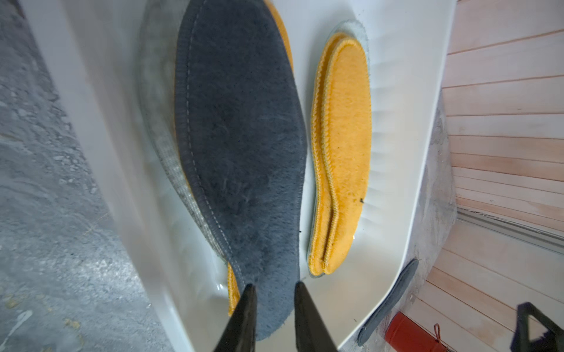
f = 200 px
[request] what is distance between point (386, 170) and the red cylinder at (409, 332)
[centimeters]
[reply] around 53.5 cm
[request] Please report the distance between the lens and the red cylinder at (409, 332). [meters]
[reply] around 0.523 m
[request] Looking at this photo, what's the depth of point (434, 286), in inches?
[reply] around 27.0 in
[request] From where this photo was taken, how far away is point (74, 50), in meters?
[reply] around 0.053 m
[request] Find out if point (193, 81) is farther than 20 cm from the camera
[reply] no
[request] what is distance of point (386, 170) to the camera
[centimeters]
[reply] around 23.1 cm
